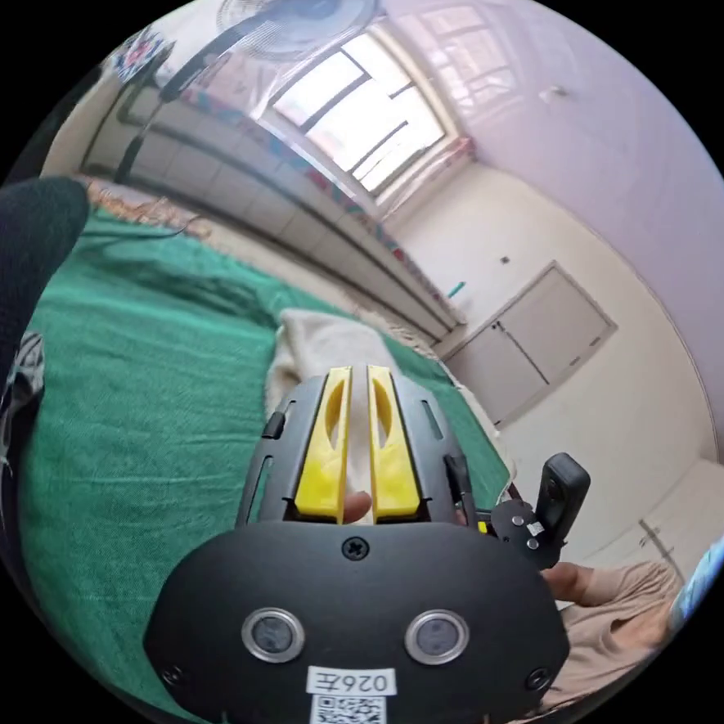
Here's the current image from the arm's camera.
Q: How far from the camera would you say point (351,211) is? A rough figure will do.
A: 4 feet
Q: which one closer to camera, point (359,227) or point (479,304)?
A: point (359,227)
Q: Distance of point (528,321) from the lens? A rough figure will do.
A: 7 feet
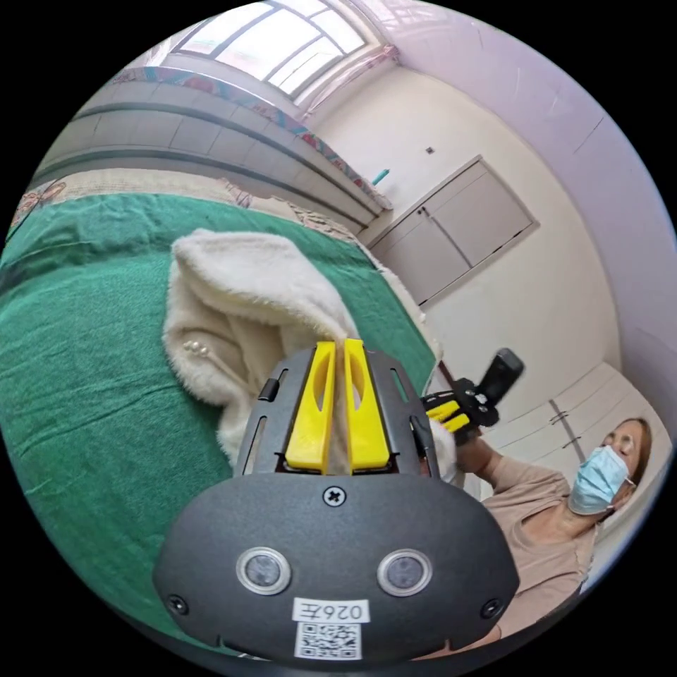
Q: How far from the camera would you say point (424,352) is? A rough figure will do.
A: 3 feet
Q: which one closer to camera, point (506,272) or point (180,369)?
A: point (180,369)
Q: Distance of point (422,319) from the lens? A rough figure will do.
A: 3 feet
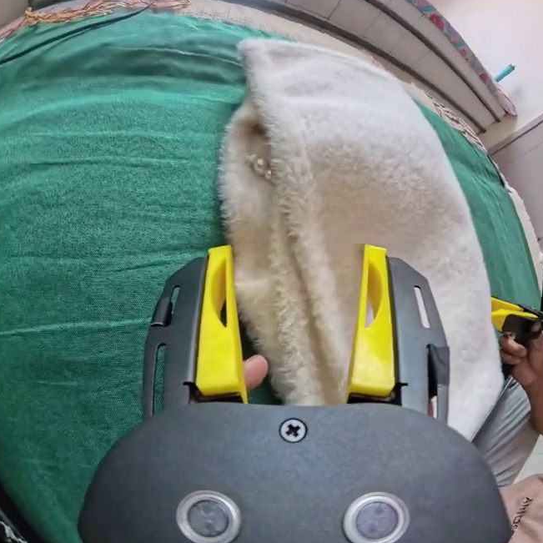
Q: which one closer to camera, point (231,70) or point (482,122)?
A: point (231,70)
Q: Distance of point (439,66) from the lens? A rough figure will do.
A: 3 feet
